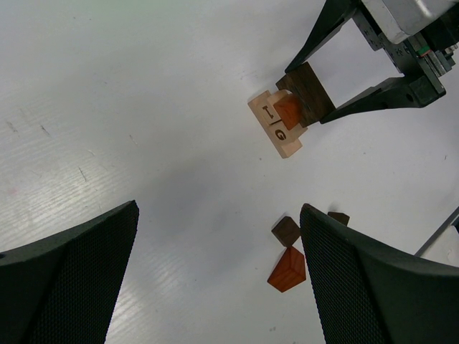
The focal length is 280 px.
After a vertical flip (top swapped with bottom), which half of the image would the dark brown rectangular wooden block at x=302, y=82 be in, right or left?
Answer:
right
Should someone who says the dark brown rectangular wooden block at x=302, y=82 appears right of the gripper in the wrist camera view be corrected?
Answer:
no
